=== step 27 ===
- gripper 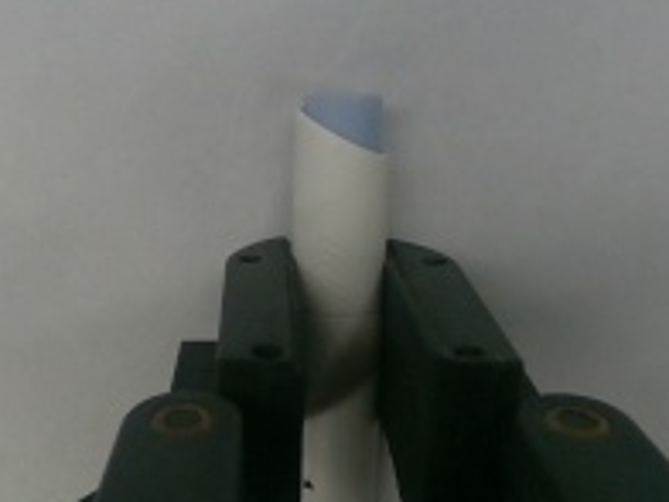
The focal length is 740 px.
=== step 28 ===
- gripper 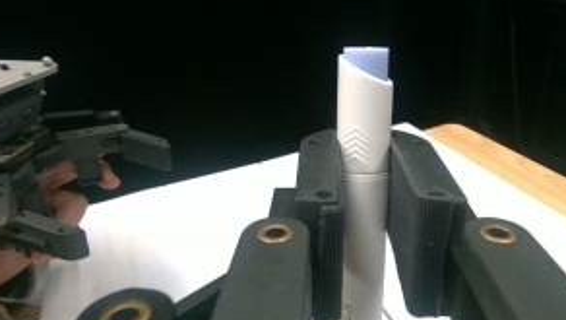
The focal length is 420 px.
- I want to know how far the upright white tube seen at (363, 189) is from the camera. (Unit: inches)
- about 4.0 in
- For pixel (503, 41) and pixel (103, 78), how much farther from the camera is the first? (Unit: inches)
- about 18.7 in
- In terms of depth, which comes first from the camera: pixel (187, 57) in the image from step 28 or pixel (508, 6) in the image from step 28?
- pixel (187, 57) in the image from step 28
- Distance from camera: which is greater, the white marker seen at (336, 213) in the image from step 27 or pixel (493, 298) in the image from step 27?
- pixel (493, 298) in the image from step 27
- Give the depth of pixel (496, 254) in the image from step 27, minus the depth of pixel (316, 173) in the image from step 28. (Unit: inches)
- 0.9 in
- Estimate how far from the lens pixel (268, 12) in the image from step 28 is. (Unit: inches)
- about 39.2 in
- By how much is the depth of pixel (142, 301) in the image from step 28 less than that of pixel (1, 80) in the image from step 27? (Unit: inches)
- 1.5 in
